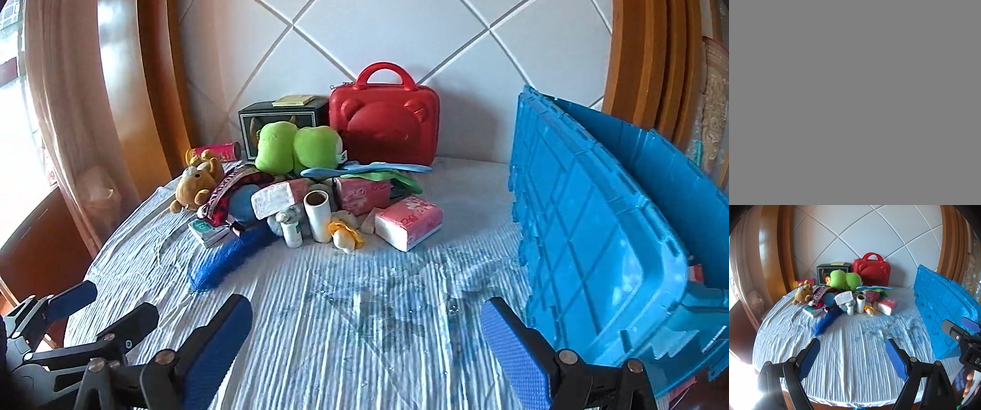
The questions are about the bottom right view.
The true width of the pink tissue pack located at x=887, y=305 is 3.9 inches.
